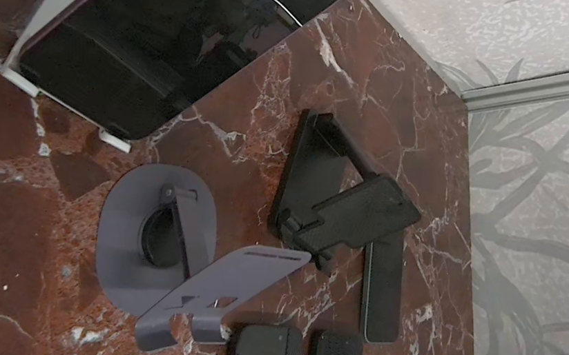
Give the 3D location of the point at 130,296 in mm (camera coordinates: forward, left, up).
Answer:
(288, 84, -60)

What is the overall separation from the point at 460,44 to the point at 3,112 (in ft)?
2.055

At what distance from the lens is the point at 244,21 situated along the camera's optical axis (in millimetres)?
219

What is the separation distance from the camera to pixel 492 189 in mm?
795

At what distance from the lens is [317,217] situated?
0.402 meters

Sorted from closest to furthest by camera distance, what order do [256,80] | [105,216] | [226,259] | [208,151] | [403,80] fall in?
1. [226,259]
2. [105,216]
3. [208,151]
4. [256,80]
5. [403,80]

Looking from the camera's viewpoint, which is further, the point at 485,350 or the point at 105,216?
the point at 485,350

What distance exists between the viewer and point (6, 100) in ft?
0.800

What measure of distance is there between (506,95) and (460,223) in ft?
0.811

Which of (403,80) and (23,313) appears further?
(403,80)

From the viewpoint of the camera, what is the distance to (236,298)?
0.288 metres

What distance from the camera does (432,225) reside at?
2.063ft

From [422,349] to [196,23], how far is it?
0.493 meters

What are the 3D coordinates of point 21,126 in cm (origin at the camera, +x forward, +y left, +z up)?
(24.8, 12.7, 2.5)

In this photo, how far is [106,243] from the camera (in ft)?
0.915

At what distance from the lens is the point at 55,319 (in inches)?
10.20

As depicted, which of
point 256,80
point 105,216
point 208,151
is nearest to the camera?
point 105,216

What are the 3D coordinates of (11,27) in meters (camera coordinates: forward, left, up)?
(0.245, 0.133, 0.071)

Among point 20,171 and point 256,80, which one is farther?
point 256,80

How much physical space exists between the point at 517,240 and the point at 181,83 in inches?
27.35

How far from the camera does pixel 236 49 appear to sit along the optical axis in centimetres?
23.0

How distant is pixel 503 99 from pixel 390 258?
0.442 metres

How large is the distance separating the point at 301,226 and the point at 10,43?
22.4cm
